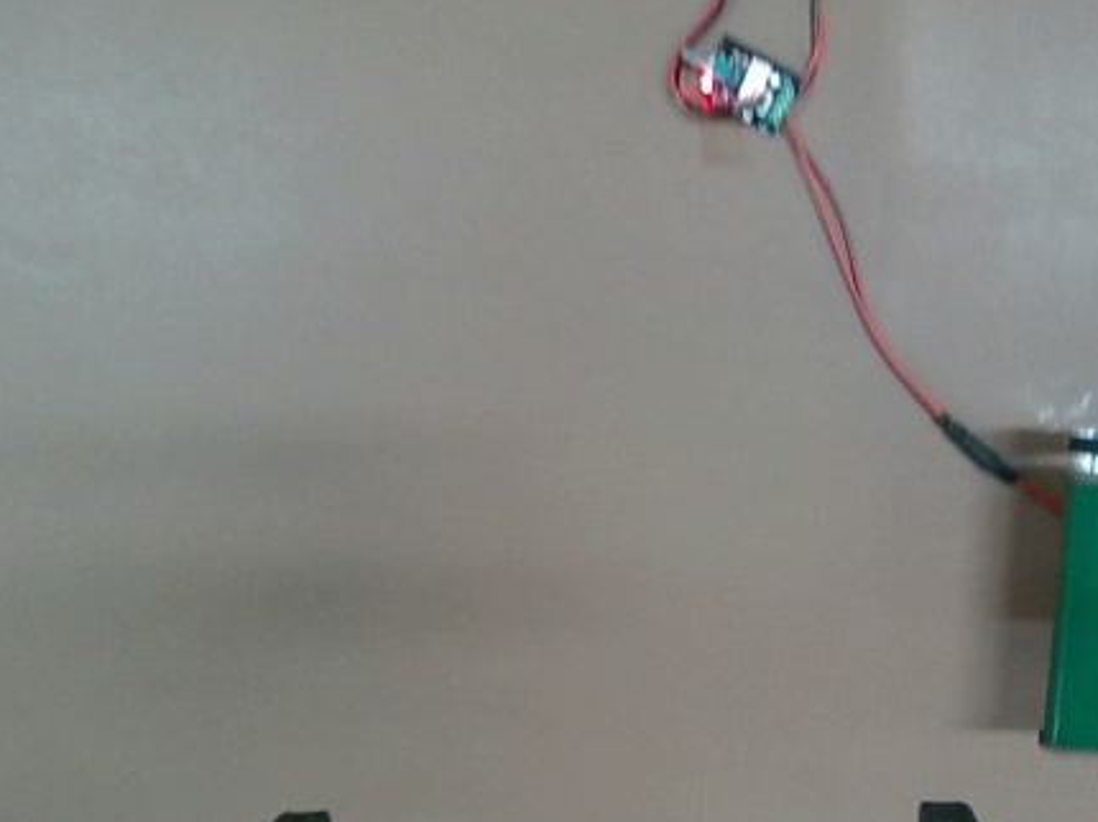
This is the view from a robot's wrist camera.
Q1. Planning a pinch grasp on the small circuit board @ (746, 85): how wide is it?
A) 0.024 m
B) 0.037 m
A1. B

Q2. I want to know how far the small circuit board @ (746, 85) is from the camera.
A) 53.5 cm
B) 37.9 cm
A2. A

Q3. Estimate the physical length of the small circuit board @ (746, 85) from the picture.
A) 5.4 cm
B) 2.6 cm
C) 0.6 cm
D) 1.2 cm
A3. A

